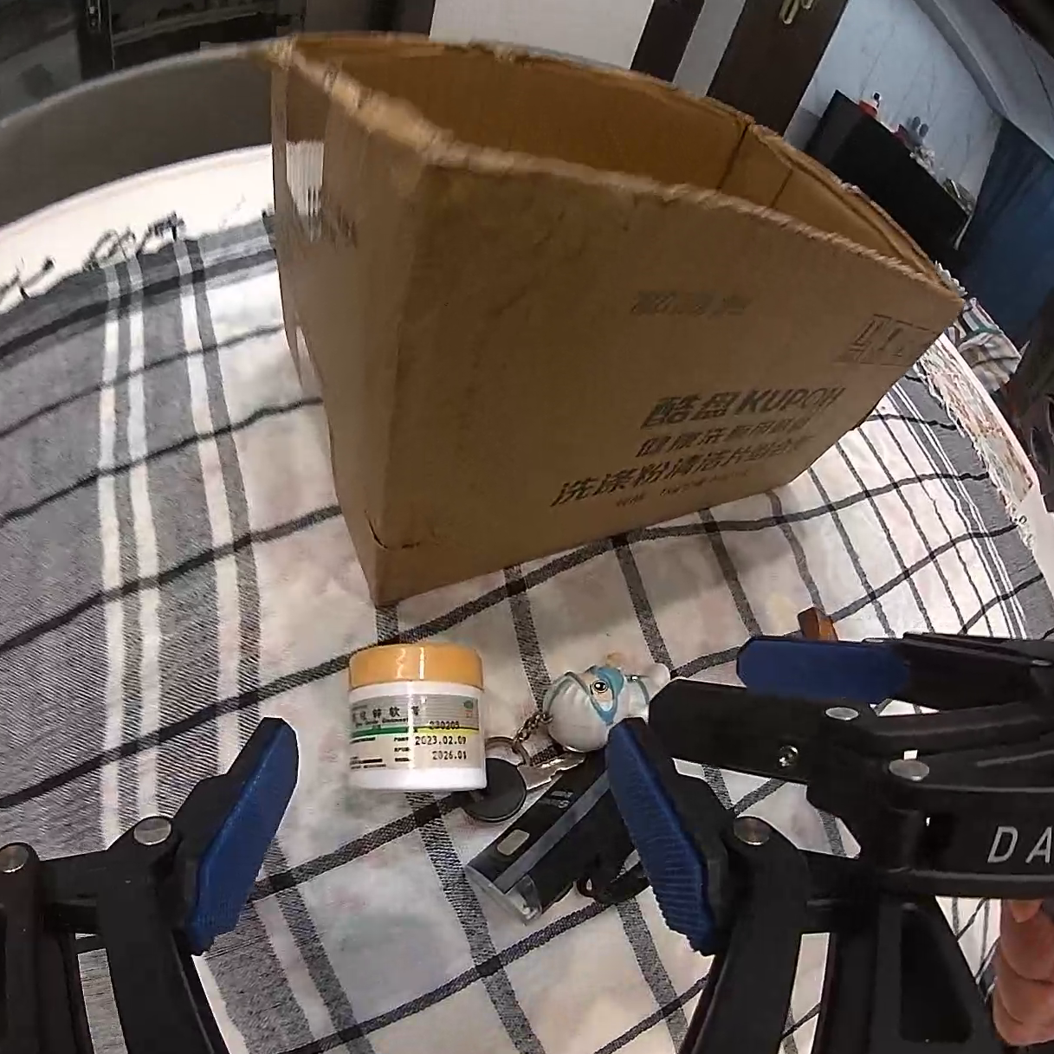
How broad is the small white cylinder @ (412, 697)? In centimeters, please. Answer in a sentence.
To fit around the small white cylinder @ (412, 697), the fingers should spread 3.6 centimeters.
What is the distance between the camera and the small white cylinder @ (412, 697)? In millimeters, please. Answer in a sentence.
In this image, the depth of the small white cylinder @ (412, 697) is roughly 137 millimeters.
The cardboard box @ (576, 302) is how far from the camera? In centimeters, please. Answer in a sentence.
In camera coordinates, the cardboard box @ (576, 302) has a depth of 7.9 centimeters.
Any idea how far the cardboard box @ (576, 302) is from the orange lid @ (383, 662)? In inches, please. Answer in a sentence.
Between the cardboard box @ (576, 302) and the orange lid @ (383, 662), the distance is 4.0 inches.
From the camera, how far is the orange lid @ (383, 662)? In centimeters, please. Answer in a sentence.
The range from the camera to the orange lid @ (383, 662) is 14.2 centimeters.
